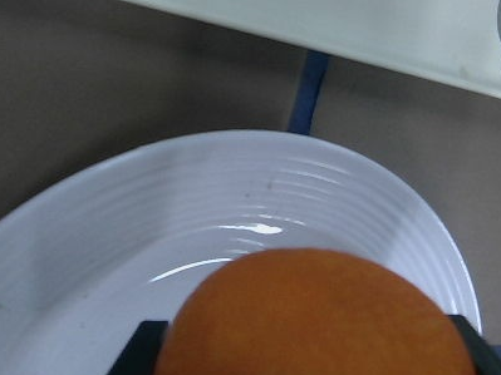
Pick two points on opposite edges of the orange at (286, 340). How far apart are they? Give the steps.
Actual span ≈ 7.0 cm
Edges: (165, 340), (461, 340)
Apparent span = 461 - 165 = 296 px
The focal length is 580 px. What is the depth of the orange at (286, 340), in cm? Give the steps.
Distance from the camera = focal length * actual span / apparent span = 580 * 7.0 / 296 = 13.7 cm
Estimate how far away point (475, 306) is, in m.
0.217
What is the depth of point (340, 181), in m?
0.189
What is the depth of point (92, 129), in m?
0.180
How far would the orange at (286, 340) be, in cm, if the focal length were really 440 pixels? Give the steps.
Distance from the camera = focal length * actual span / apparent span = 440 * 7.0 / 296 = 10.4 cm
